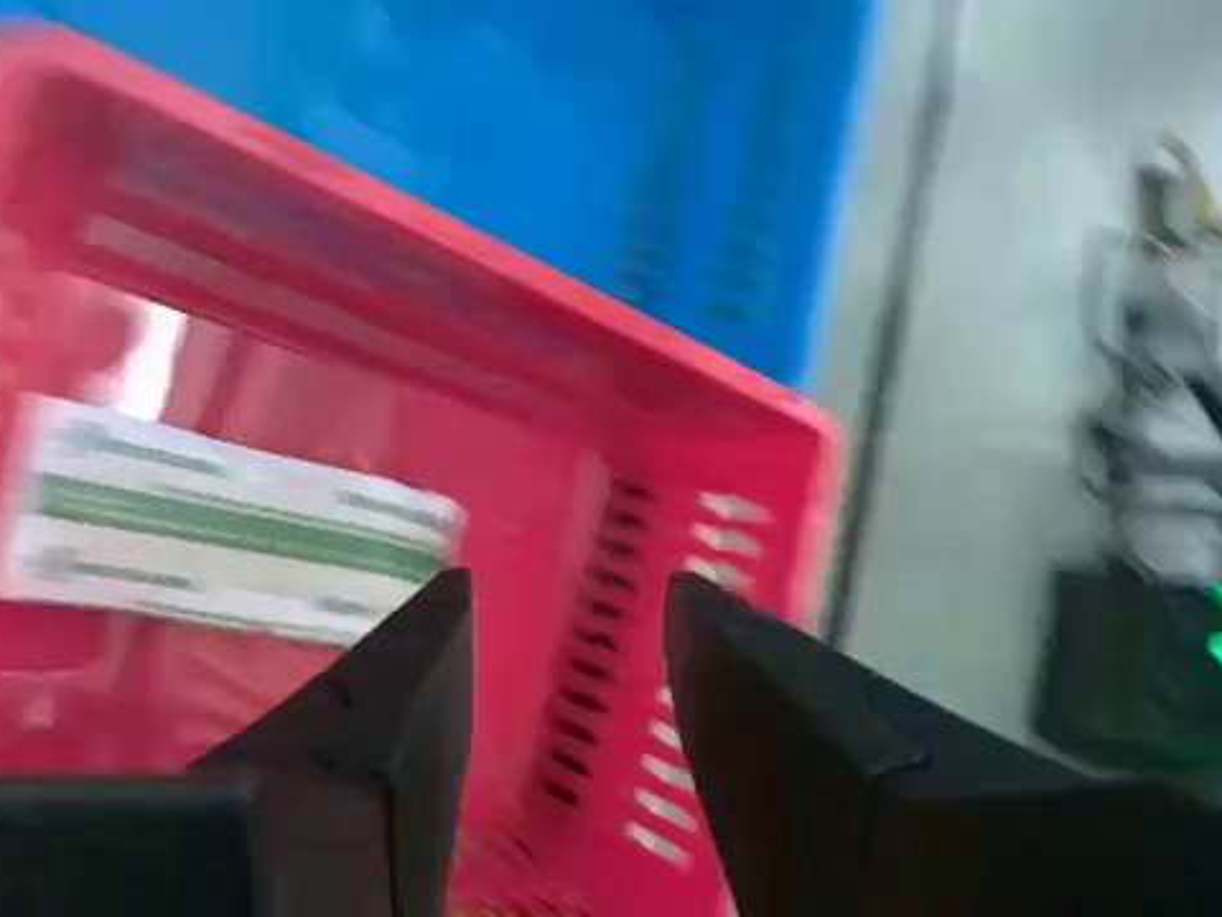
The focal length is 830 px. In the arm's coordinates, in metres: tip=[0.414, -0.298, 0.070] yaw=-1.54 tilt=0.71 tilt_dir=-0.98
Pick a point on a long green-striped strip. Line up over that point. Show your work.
Long green-striped strip: at (80, 500)
Going straight down, the gripper lands at: (348, 551)
Offset right in the image ≈ -0.048 m
Offset up in the image ≈ 0.011 m
Image right, in the arm's axes = (cos(yaw), sin(yaw)) = (cos(-1.54), sin(-1.54)) = (0.031, -1.000)
Image up, in the arm's axes = (-sin(yaw), cos(yaw)) = (1.000, 0.031)
Move = offset right · image right + offset up · image up = -0.048 · (0.031, -1.000) + 0.011 · (1.000, 0.031) = (0.010, 0.048) m
New position = tip + move = (0.414, -0.298) + (0.010, 0.048) = (0.424, -0.250) m
Distance to move = √(0.010² + 0.048²) = 0.049 m
Already lined up (within 0.02 m)? 0.049 ≥ 0.02, so no
